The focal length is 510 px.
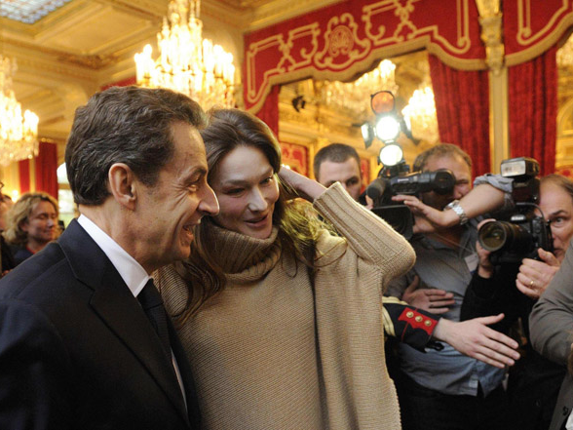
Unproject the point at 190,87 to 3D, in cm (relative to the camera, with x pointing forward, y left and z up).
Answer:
(432, 82, 109)

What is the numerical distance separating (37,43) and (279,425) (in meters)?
7.12

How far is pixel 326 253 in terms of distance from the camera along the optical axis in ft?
3.93

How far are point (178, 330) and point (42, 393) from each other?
1.28ft

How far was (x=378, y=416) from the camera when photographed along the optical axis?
108 centimetres

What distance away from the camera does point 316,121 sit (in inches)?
366

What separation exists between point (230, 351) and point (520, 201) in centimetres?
111

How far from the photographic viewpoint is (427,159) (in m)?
2.02

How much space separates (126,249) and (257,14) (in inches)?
206

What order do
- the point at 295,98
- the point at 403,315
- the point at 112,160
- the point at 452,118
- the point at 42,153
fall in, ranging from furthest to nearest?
1. the point at 42,153
2. the point at 295,98
3. the point at 452,118
4. the point at 403,315
5. the point at 112,160

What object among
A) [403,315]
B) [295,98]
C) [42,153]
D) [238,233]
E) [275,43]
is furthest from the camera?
[42,153]

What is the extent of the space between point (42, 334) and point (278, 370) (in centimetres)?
52

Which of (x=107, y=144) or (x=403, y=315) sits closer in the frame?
(x=107, y=144)

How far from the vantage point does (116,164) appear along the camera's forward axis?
31.2 inches

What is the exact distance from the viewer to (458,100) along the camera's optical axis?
4434mm

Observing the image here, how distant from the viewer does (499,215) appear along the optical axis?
70.5 inches

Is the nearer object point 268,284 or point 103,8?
point 268,284

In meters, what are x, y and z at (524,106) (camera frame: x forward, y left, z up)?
(4.13, -1.94, 0.88)

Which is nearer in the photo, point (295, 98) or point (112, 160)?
point (112, 160)

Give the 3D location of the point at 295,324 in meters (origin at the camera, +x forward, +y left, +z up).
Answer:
(1.10, -0.02, -0.24)

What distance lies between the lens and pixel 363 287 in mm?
1157

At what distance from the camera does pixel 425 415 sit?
5.47 feet

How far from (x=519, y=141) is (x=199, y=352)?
12.7 ft
